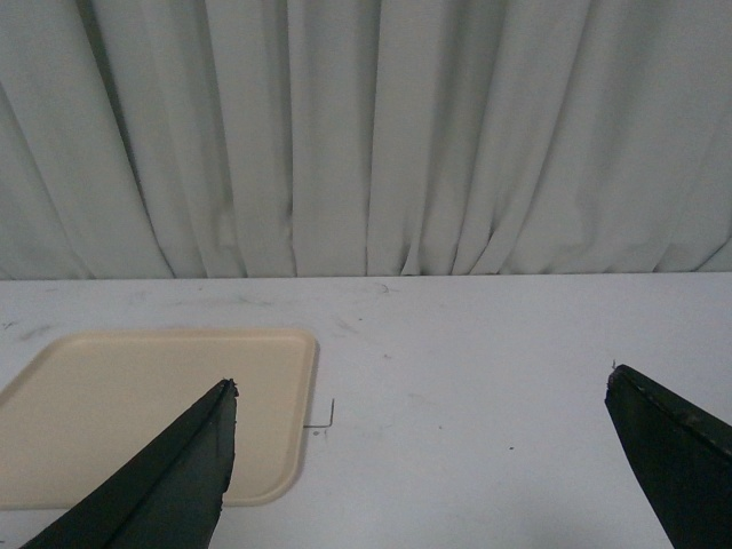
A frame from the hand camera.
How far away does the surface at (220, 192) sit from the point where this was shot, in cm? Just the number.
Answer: 57.2
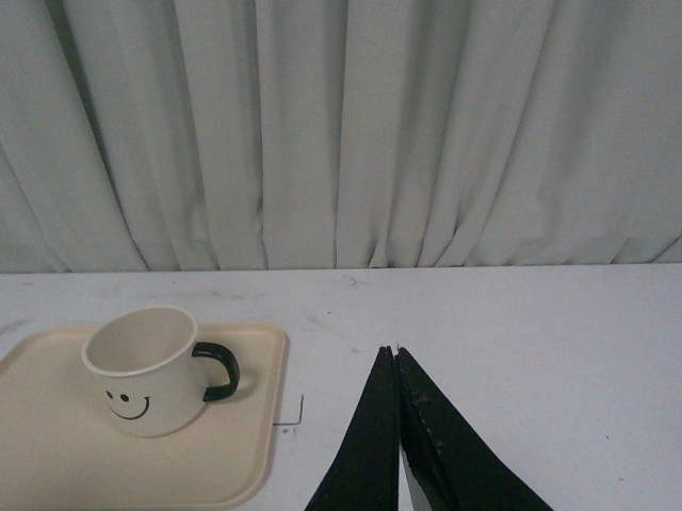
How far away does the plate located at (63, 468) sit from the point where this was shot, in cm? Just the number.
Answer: 36.0
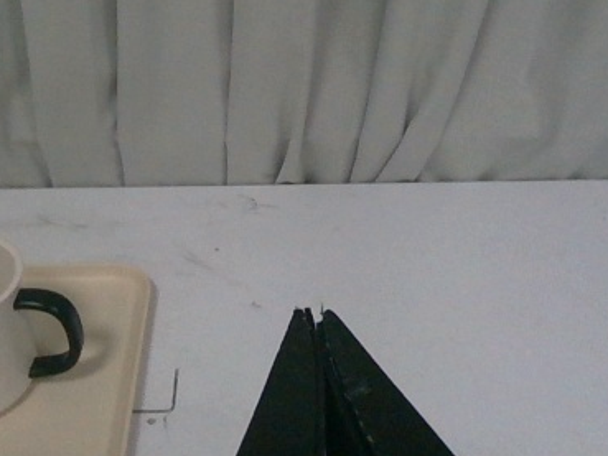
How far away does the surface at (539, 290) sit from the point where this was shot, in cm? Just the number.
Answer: 54.7
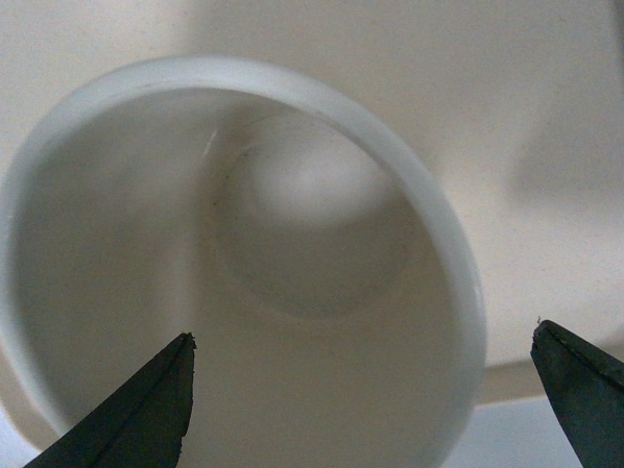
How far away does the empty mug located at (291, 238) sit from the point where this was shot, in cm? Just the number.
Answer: 15.2
